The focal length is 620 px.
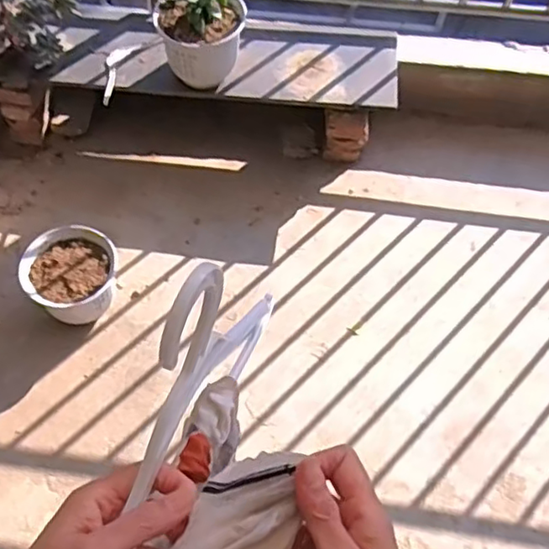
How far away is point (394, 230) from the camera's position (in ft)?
6.001

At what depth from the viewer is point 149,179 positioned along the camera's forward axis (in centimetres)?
188.9

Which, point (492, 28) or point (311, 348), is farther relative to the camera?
point (492, 28)

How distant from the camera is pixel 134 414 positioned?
4.957ft

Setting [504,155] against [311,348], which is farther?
[504,155]

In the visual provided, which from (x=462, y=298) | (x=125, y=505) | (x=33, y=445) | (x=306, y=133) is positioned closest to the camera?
(x=125, y=505)

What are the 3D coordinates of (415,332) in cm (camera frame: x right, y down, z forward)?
(36.9, 15.6, 166.8)

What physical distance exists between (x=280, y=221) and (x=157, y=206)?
37.1cm

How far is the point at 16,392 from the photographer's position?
154.5cm

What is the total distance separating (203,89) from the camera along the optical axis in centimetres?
173.6

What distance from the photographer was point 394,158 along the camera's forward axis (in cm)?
200.1

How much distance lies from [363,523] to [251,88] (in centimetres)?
152.8

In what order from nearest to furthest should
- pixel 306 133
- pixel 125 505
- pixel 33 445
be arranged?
pixel 125 505
pixel 33 445
pixel 306 133

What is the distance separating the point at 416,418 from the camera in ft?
5.020

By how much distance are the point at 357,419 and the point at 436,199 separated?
739mm

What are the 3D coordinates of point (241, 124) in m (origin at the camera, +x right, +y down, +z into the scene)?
(-0.106, -0.464, 1.957)

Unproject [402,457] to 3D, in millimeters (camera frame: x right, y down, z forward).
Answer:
(302, 437, 1479)

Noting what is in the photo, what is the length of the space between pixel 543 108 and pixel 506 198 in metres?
0.419

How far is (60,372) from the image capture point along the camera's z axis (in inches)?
61.55

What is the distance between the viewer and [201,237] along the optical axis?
1.781 meters

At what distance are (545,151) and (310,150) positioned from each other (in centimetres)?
75.4

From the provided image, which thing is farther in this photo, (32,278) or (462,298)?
(462,298)

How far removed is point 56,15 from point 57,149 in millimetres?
389
